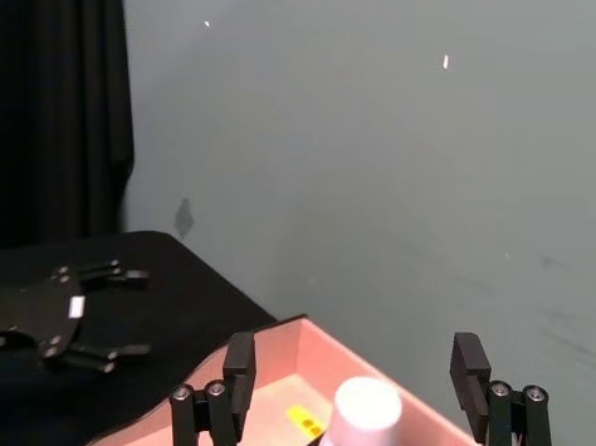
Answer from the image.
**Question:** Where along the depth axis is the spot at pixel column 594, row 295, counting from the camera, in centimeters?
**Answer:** 36 centimeters

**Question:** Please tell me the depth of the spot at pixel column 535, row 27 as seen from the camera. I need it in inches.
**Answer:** 14 inches

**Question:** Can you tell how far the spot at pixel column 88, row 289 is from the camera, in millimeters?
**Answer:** 445 millimeters

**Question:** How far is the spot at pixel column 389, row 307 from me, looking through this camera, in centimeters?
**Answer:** 52 centimeters

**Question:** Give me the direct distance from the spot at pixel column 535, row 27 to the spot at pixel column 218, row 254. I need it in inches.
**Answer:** 22 inches

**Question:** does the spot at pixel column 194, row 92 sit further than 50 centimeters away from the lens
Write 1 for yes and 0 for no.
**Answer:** 1

